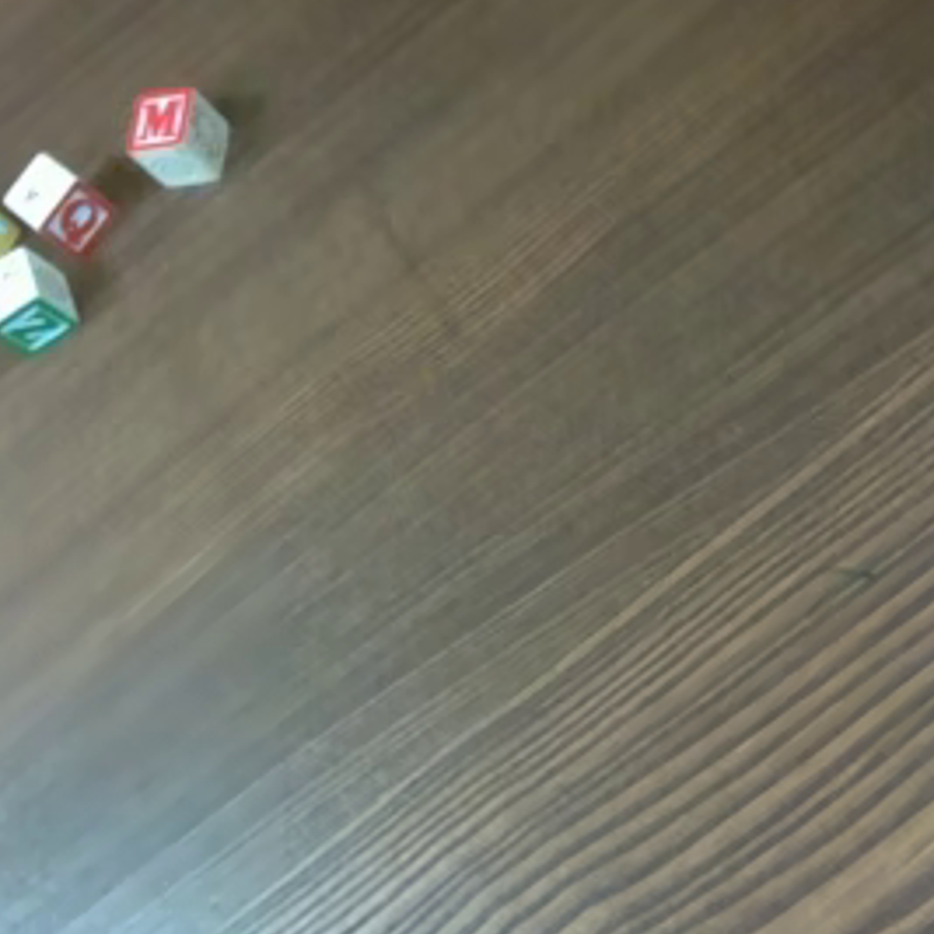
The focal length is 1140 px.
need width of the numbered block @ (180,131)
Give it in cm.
Approximately 4.4cm.

